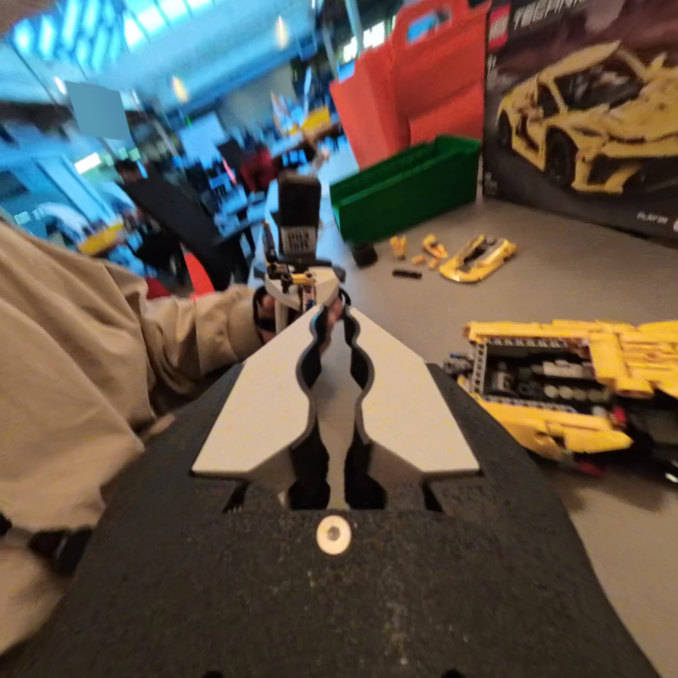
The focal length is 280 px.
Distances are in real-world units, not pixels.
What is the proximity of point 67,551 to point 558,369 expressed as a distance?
395 mm

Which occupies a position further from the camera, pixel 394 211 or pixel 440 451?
pixel 394 211

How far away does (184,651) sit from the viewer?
38mm

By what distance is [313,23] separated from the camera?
15.402 ft

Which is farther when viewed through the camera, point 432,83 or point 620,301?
point 432,83

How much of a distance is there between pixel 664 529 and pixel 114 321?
531mm

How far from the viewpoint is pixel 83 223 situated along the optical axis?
9.142ft

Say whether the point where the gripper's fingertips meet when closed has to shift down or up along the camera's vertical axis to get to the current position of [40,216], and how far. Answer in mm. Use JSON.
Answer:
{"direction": "up", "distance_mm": 1687}

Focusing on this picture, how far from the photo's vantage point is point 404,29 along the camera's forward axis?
0.578m

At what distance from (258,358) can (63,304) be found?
0.336 meters

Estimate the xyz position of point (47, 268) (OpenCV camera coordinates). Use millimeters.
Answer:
(-313, -76, 305)

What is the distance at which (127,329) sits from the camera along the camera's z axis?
0.370 meters

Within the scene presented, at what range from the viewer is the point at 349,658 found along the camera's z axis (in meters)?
0.038

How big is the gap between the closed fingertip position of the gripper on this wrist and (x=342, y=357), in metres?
0.236

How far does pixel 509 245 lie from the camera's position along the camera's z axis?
1.315 feet

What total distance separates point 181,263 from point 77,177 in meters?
3.665

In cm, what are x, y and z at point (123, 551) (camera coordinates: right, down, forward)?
(-3.9, 3.8, 5.1)

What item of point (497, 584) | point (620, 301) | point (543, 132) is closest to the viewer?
point (497, 584)

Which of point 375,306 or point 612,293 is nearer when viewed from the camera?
point 612,293

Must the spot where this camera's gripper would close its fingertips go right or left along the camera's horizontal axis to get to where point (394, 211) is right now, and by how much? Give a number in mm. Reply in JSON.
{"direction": "right", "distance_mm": 113}

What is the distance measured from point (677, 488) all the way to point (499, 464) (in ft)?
0.730

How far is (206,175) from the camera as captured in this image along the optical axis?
393.9cm

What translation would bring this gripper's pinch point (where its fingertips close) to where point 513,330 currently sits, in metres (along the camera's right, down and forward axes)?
(0.154, 0.008, 0.097)

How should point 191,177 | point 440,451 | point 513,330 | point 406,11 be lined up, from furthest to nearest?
point 191,177, point 406,11, point 513,330, point 440,451

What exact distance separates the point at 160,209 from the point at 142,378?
1056 mm

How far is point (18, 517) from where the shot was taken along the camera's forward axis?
0.211m

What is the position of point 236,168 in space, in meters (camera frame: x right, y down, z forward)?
(-1.041, -1.722, 2.876)
